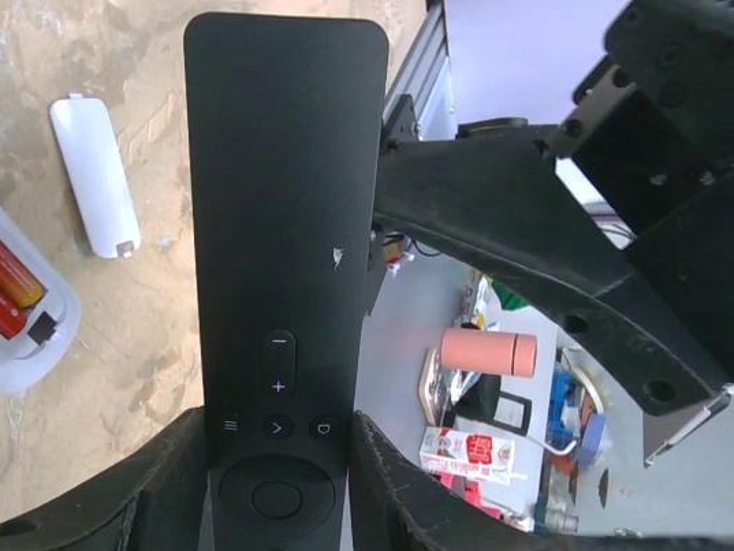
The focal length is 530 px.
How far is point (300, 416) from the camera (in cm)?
13.3
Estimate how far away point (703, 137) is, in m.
0.135
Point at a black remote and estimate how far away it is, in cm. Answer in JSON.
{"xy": [284, 92], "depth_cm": 10.1}
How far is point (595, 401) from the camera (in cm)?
275.5
